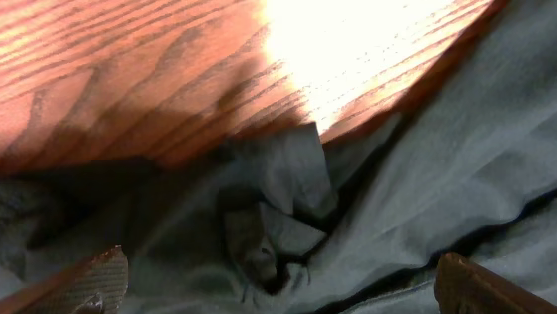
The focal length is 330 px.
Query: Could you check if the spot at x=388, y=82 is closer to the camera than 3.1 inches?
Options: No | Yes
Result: No
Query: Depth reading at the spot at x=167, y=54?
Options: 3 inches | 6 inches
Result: 6 inches
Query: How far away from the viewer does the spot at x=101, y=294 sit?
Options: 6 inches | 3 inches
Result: 3 inches
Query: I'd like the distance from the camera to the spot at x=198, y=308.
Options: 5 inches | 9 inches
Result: 9 inches
